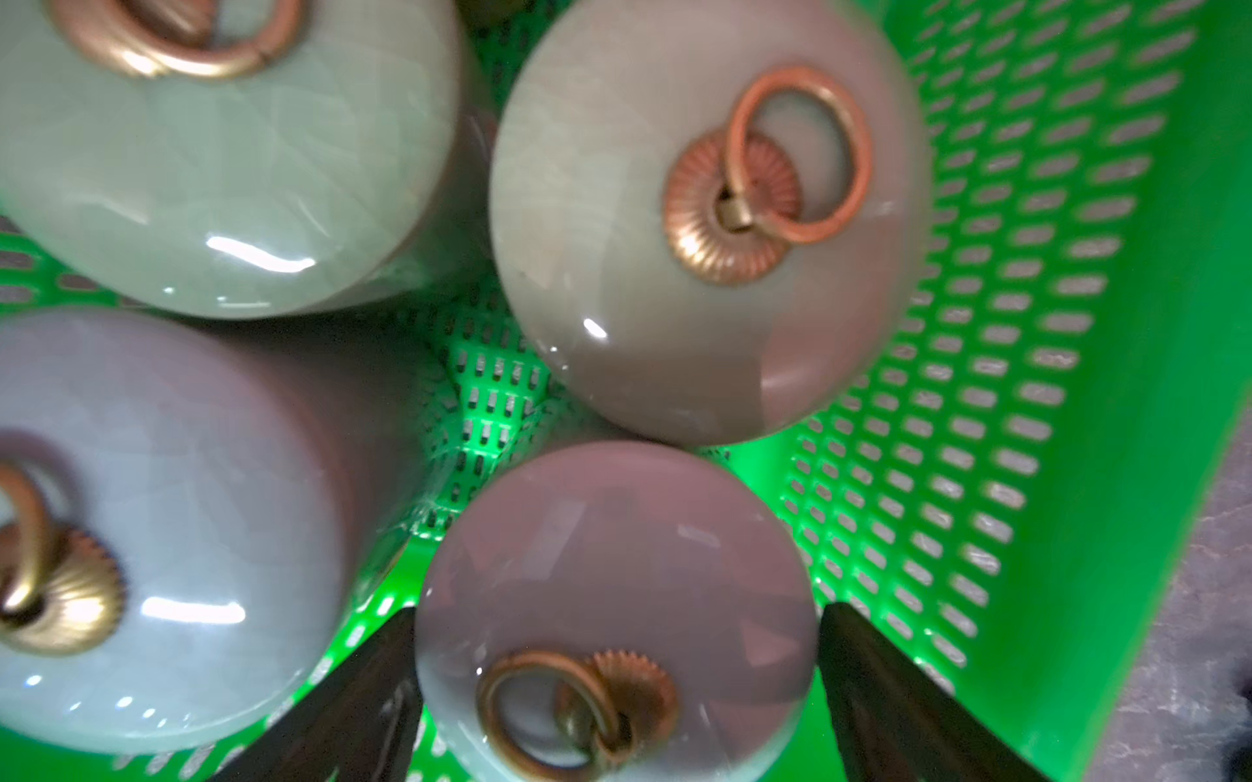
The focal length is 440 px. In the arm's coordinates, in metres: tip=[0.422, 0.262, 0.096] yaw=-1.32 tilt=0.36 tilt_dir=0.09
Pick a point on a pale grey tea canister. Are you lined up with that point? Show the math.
Pale grey tea canister: pixel (245, 164)
Going straight down, the gripper lands at: (620, 634)
Offset right in the picture ≈ -0.062 m
Offset up in the picture ≈ 0.086 m
Picture right, in the arm's axes = (cos(yaw), sin(yaw)) = (cos(-1.32), sin(-1.32)) = (0.248, -0.969)
Picture up, in the arm's axes = (-sin(yaw), cos(yaw)) = (0.969, 0.248)
Move = offset right × picture right + offset up × picture up = -0.062 × (0.248, -0.969) + 0.086 × (0.969, 0.248) = (0.068, 0.081) m
New position = tip + move = (0.422, 0.262) + (0.068, 0.081) = (0.490, 0.343) m
Distance to move = √(0.068² + 0.081²) = 0.106 m
Lined up (within 0.02 m)? 0.106 ≥ 0.02, so no
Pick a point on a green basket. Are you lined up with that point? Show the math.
Green basket: pixel (984, 495)
Going straight down, the gripper lands at: (620, 634)
Offset right in the picture ≈ 0.083 m
Offset up in the picture ≈ 0.027 m
Picture right, in the arm's axes = (cos(yaw), sin(yaw)) = (cos(-1.32), sin(-1.32)) = (0.248, -0.969)
Picture up, in the arm's axes = (-sin(yaw), cos(yaw)) = (0.969, 0.248)
Move = offset right × picture right + offset up × picture up = 0.083 × (0.248, -0.969) + 0.027 × (0.969, 0.248) = (0.047, -0.074) m
New position = tip + move = (0.422, 0.262) + (0.047, -0.074) = (0.469, 0.188) m
Distance to move = √(0.047² + (-0.074)²) = 0.088 m
Lined up (within 0.02 m)? 0.088 ≥ 0.02, so no
